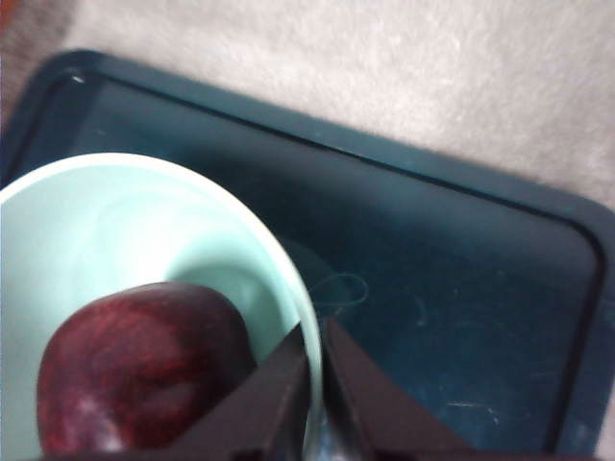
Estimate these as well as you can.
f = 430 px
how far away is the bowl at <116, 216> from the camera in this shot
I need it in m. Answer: 0.148m.
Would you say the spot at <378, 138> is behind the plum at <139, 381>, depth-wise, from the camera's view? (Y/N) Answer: Y.
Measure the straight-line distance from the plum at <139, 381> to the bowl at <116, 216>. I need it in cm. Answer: 6.3cm.
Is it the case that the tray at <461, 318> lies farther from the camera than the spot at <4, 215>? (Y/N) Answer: Y.
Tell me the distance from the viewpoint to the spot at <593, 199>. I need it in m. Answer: 0.165m.
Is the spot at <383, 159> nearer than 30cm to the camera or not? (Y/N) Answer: Y.
